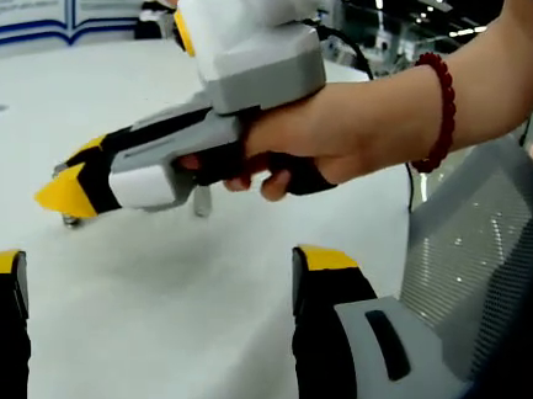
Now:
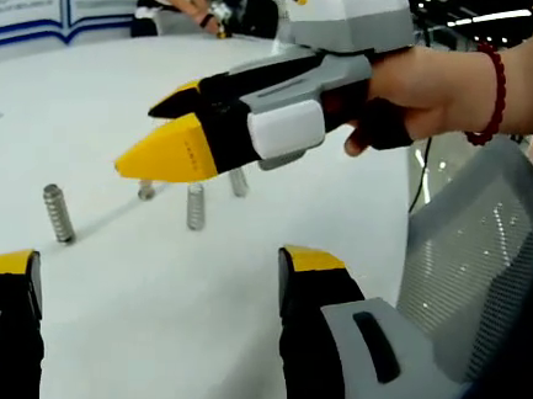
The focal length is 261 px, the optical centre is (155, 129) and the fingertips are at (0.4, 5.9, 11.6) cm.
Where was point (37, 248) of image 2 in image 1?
[26, 244]
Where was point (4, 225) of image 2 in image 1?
[2, 214]
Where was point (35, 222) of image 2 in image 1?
[33, 210]
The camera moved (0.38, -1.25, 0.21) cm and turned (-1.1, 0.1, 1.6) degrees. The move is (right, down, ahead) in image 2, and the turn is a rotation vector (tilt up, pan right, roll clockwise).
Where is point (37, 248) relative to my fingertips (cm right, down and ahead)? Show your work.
Same point in image 1: (26, 244)
Lens distortion: too large to triangulate
Depth ≈ 18.9 cm
Right of the camera ≈ -10.0 cm
Down from the camera ≈ 10.0 cm
From the fingertips = (right, down, depth) − fingertips = (-10.0, 10.0, 18.9) − (0.4, 5.9, 11.6) = (-10.4, 4.1, 7.3) cm
Between the fingers? no
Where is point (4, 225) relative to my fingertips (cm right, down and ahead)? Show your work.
Same point in image 1: (2, 214)
Lens distortion: too large to triangulate
Depth ≈ 20.7 cm
Right of the camera ≈ -14.4 cm
Down from the camera ≈ 9.2 cm
From the fingertips = (right, down, depth) − fingertips = (-14.4, 9.2, 20.7) − (0.4, 5.9, 11.6) = (-14.8, 3.3, 9.1) cm
Between the fingers? no
